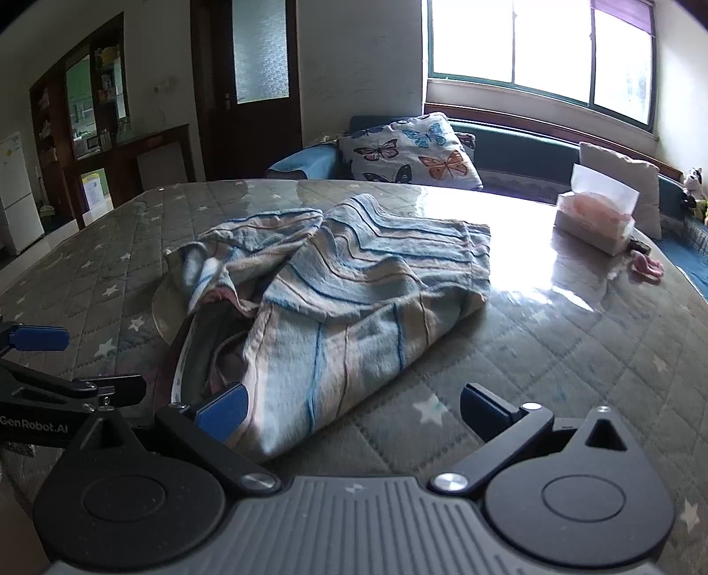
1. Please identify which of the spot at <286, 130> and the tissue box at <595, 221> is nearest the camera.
Should be the tissue box at <595, 221>.
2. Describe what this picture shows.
A robot gripper with black and blue parts faces a table with a grey star-patterned cover and a crumpled striped cloth on it, in a room with a sofa and a bright window.
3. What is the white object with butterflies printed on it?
A cushion
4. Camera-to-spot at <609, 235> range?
It's 1.2ft away.
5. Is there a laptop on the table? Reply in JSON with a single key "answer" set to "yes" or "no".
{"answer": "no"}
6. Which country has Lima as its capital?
Lima is the capital of Peru.
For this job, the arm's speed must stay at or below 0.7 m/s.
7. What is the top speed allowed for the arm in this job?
0.7 m/s
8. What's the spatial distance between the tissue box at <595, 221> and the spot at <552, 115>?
Estimated: 7.5ft.
